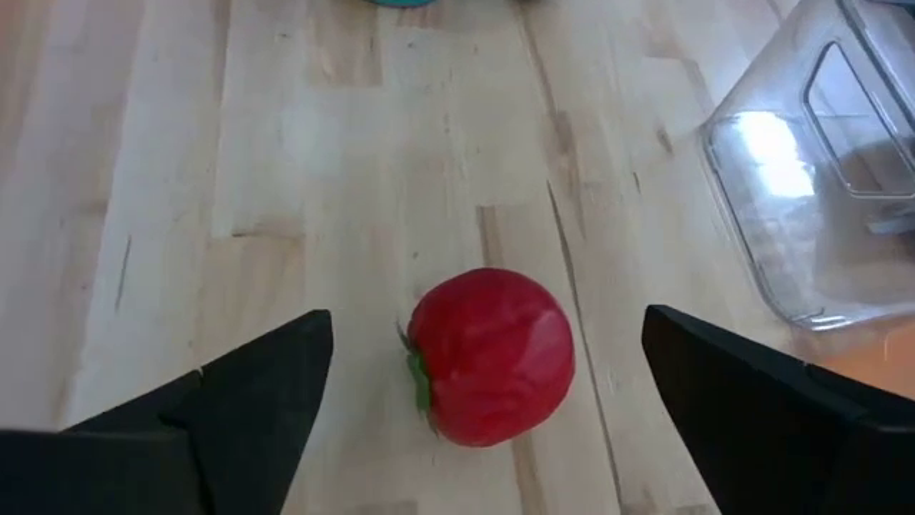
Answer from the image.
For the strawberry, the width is 2.4 in.
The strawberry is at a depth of 6.2 in.
